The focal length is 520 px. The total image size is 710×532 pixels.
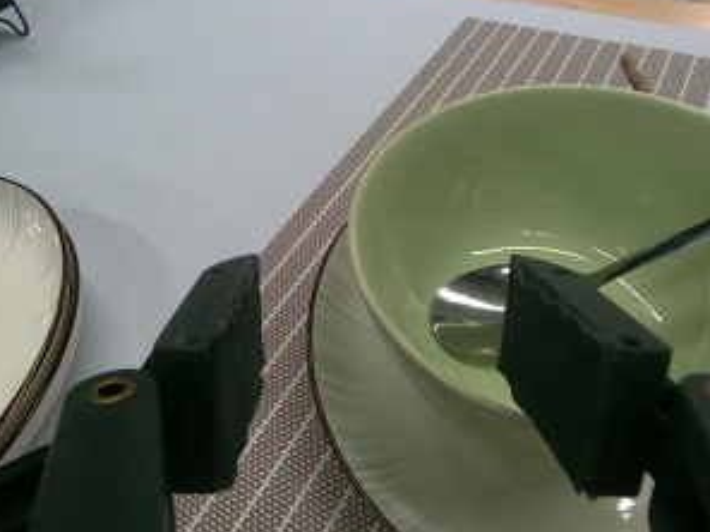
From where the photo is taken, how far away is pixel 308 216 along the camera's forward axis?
247 mm

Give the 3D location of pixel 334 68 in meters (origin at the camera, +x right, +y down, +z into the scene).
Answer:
(-0.013, -0.126, 0.329)

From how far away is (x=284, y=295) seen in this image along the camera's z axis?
0.219 m

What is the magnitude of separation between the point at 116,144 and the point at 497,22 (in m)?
0.256

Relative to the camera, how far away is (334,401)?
157 millimetres

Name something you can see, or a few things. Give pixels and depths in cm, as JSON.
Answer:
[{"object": "metal spoon", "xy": [478, 312], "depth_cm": 17.9}, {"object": "white plate", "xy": [406, 456], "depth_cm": 16.2}, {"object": "loose chopstick", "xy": [634, 73], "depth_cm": 23.3}, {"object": "green bowl", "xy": [598, 183], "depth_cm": 18.3}]

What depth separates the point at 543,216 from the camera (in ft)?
0.640

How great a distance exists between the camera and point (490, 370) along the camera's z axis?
17.4cm

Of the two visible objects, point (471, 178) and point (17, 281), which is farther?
point (17, 281)

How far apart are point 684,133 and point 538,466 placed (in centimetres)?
11.1

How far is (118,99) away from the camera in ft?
1.083

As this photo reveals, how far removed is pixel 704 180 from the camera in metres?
0.160

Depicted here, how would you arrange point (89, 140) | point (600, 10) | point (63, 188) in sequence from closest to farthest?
point (63, 188), point (89, 140), point (600, 10)

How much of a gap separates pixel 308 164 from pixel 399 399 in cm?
14.3

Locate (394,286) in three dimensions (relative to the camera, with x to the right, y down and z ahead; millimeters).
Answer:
(13, 7, 171)

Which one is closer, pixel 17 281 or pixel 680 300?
pixel 680 300

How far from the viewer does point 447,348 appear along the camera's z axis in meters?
0.177

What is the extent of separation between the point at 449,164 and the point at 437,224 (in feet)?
0.070
